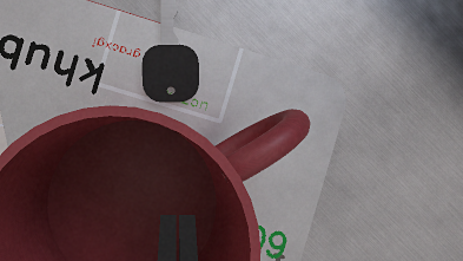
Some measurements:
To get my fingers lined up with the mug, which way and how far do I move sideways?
Left: 38mm.
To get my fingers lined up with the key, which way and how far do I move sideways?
Left: 4mm.
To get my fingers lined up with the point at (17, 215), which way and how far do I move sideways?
Left: 60mm.
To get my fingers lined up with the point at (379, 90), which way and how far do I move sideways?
Right: 103mm.
